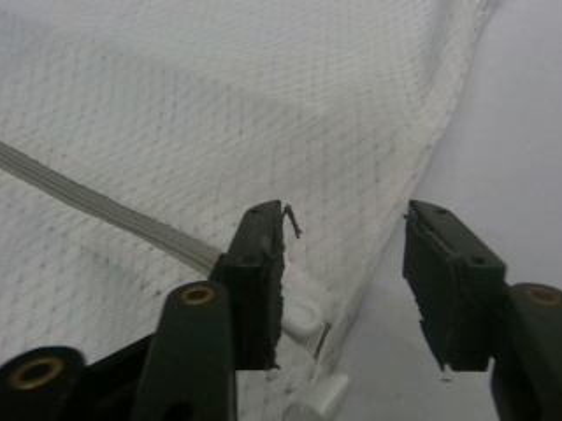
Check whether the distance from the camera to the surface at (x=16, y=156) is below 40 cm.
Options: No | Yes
Yes
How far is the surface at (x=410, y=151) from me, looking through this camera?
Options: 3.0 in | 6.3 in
6.3 in
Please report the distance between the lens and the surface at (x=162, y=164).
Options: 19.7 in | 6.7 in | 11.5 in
6.7 in
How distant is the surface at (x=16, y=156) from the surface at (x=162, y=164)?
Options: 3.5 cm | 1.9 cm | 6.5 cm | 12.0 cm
6.5 cm
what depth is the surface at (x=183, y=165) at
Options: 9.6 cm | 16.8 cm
16.8 cm
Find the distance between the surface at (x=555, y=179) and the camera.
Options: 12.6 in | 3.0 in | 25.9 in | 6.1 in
6.1 in
